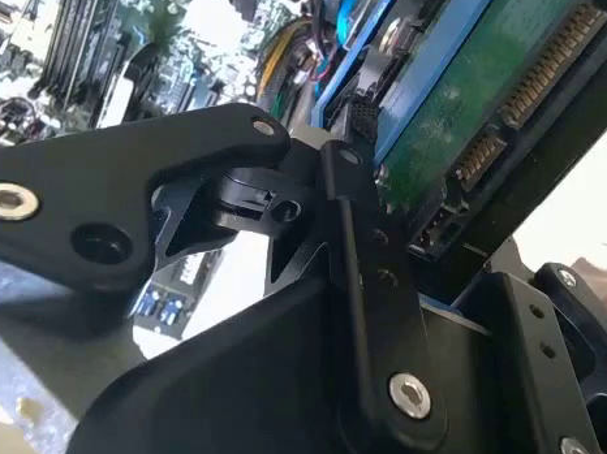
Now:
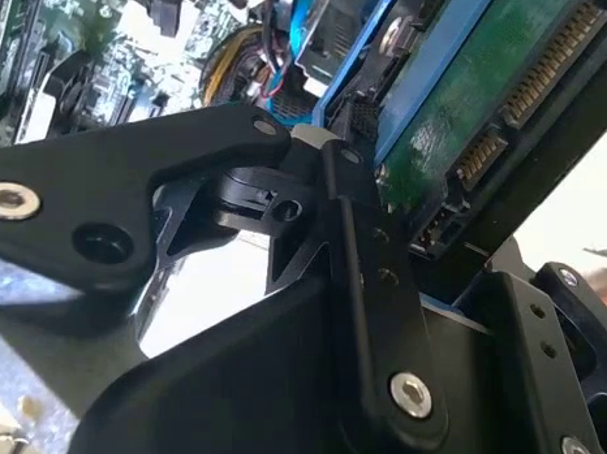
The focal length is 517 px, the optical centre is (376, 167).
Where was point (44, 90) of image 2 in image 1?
[125, 76]
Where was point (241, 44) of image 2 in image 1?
[293, 35]
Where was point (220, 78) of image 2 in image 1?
[274, 65]
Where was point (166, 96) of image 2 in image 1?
[222, 84]
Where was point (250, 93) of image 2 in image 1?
[297, 81]
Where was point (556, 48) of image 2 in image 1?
on the gripper
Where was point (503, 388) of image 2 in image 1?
on the gripper
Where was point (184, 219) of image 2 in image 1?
on the gripper
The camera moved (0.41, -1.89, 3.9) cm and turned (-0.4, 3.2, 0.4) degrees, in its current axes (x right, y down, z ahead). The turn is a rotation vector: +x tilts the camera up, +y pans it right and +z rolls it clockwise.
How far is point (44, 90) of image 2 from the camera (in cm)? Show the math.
Same point in image 1: (125, 76)
Lens distortion: small
With the camera's turn undone = (125, 76) rotated by (0.4, -3.2, -0.4) degrees = (87, 71)
Shift in x = 87 − 44 = 43 px
Pixels from centre = 87 − 376 = -289 px
Depth = (focal length × move right − pixels from centre × move ahead) / shift = (517 × 0.41 − (-289) × 3.9) / 43 = (211.97 − (-1127.1)) / 43 = 1339.07 / 43 = 31.1 cm
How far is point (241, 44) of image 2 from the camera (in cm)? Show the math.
Same point in image 1: (293, 35)
Lens distortion: small
With the camera's turn undone = (293, 35) rotated by (0.4, -3.2, -0.4) degrees = (262, 30)
Shift in x = 262 − 241 = 21 px
Pixels from centre = 262 − 376 = -114 px
Depth = (focal length × move right − pixels from centre × move ahead) / shift = (517 × 0.41 − (-114) × 3.9) / 21 = (211.97 − (-444.6)) / 21 = 656.57 / 21 = 31.3 cm
